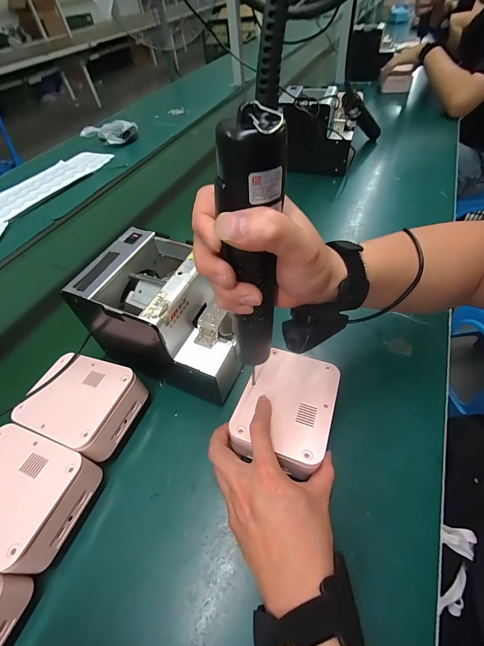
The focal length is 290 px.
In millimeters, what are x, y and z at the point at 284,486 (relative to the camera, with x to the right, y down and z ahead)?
(35, 137, 244)

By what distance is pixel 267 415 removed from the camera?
289 millimetres

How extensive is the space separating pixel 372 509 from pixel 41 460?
349mm

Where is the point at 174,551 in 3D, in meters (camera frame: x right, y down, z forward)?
(-0.067, 0.228, 0.292)

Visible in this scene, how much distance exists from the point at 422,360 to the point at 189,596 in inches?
14.90

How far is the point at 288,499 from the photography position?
237 mm

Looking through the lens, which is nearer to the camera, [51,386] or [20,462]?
[20,462]

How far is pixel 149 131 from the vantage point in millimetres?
1062

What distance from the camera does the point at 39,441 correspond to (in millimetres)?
308

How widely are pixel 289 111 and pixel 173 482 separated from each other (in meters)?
0.728

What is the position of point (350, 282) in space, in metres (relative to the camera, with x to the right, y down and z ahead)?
(0.087, -0.033, 0.235)

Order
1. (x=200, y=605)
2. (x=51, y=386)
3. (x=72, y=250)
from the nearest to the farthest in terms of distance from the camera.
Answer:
(x=200, y=605), (x=51, y=386), (x=72, y=250)

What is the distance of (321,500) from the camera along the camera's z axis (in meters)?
0.258

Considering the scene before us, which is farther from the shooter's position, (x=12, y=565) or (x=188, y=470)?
(x=188, y=470)

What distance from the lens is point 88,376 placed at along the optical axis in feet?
1.160

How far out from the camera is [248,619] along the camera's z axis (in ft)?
0.848

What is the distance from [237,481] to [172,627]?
0.466ft

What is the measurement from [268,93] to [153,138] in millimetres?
1109

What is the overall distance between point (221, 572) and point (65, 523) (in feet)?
0.517

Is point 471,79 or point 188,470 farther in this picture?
point 471,79

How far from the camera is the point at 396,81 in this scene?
1.018 m

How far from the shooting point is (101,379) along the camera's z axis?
1.136ft

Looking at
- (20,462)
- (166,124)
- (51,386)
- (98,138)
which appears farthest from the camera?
(166,124)
